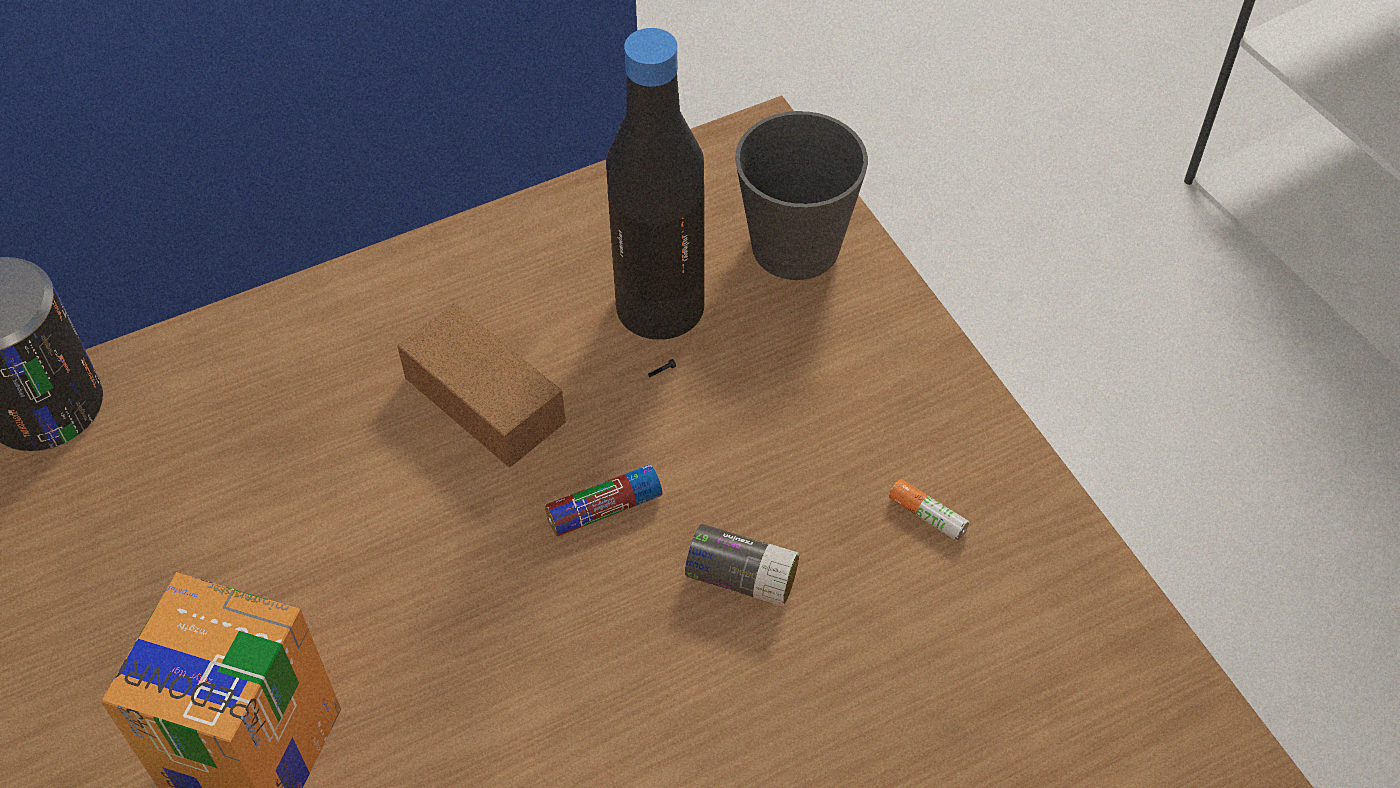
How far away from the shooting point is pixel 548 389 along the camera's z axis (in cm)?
103.8

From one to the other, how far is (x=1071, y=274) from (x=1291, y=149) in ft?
1.19

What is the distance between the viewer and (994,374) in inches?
42.87

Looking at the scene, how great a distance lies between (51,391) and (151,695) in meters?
0.28

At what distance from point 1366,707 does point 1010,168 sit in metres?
0.79

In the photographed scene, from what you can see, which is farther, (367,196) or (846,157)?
(367,196)

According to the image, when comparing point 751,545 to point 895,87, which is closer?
point 751,545

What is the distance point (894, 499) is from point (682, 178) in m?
0.23

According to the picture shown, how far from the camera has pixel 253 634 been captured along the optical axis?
844 mm

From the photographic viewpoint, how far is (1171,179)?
6.860 ft

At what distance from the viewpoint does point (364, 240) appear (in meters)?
1.57

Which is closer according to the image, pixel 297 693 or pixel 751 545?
pixel 297 693

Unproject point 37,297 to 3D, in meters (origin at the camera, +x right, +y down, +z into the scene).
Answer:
(-0.394, -0.057, 0.988)

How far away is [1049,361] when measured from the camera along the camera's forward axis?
6.307ft

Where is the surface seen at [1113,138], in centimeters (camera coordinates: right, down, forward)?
(53.1, -32.8, 213.4)

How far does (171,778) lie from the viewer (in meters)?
0.89

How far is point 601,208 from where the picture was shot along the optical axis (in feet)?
3.86
